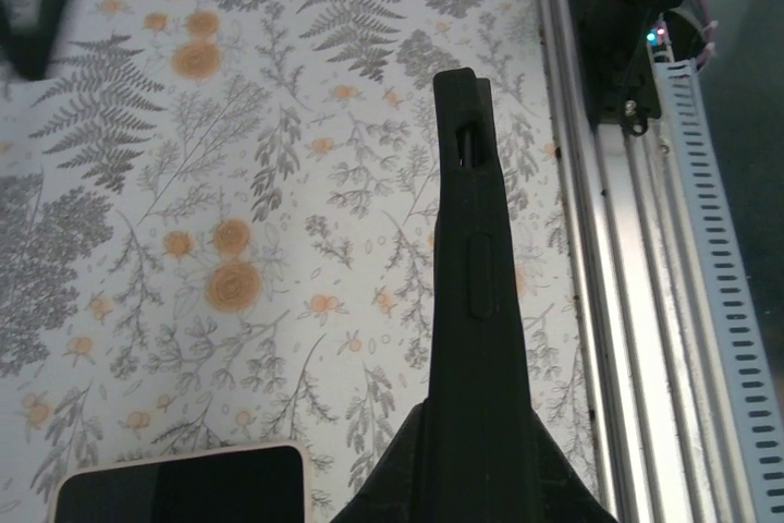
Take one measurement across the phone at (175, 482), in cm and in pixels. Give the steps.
True size ≈ 14.9 cm
Edge pixels: (62, 482), (309, 482)
Apparent size = 309 - 62 = 247 px
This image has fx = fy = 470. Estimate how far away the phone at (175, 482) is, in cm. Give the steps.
Distance = focal length * true size / apparent size = 470 * 14.9 / 247 = 28.4 cm
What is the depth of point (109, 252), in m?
0.35
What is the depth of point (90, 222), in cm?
35.5
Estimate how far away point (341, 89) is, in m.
0.42
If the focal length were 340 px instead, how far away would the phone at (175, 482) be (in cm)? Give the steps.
Distance = focal length * true size / apparent size = 340 * 14.9 / 247 = 20.5 cm
